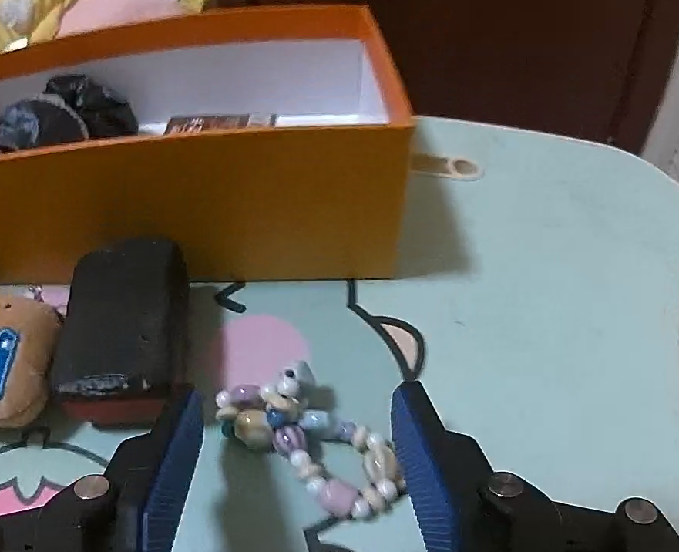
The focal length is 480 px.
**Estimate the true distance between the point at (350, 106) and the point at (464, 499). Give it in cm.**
22.8 cm

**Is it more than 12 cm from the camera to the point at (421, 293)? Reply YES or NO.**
YES

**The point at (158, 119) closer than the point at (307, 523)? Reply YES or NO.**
NO

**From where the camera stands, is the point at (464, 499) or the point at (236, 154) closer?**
The point at (464, 499)

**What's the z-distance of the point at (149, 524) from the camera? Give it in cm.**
6.8 cm

